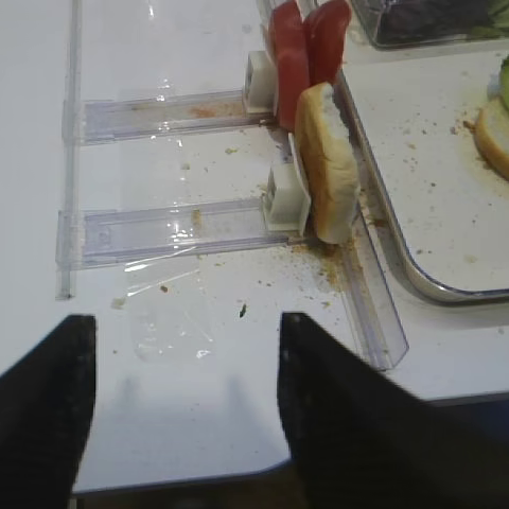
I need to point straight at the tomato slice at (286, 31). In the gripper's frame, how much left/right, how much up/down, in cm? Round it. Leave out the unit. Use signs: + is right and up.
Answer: (7, 7)
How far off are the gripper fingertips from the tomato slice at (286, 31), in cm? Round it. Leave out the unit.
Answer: 26
